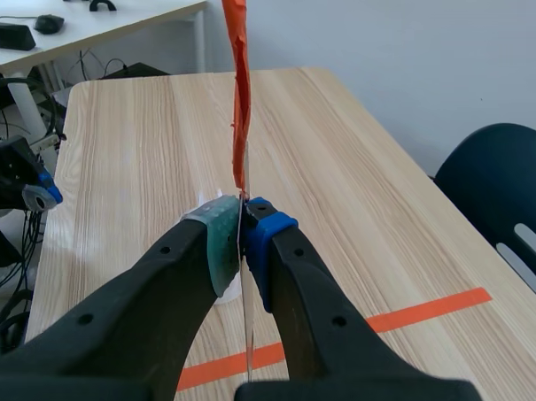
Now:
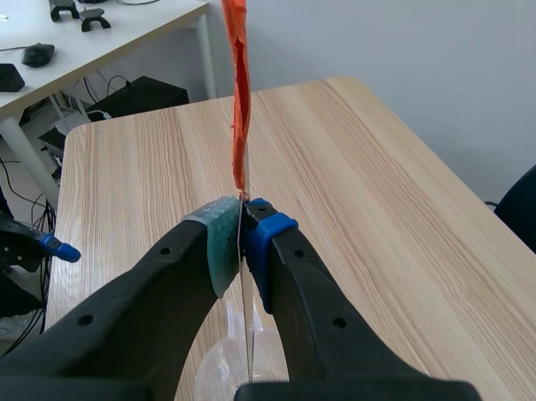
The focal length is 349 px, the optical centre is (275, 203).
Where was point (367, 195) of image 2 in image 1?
[323, 152]
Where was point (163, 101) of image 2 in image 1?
hidden
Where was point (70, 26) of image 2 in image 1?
[78, 6]
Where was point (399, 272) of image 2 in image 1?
[341, 204]
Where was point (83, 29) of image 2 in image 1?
[91, 9]
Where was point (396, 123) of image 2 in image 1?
[356, 105]
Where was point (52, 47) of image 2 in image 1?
[62, 19]
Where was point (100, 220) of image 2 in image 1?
[98, 151]
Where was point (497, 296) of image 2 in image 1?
[415, 226]
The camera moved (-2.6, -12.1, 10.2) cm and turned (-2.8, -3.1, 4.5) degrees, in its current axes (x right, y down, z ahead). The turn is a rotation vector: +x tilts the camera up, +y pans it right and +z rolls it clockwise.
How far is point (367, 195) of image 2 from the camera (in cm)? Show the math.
In image 1: (323, 152)
Lens distortion: small
Corrected for the turn = (323, 152) rotated by (2.8, 3.1, -4.5) degrees = (338, 129)
Disparity in y = 129 - 195 = -66 px
Pixels from centre = 129 - 203 = -74 px
Depth = (focal length * move down - pixels from centre * move ahead) / disparity = (349 * (-12.1) - (-74) * 10.2) / (-66) = (-4222.9 - (-754.8)) / (-66) = -3468.1 / (-66) = 52.5 cm
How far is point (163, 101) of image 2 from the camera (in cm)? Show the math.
In image 1: hidden, so can't triangulate
Depth ~ 119.8 cm
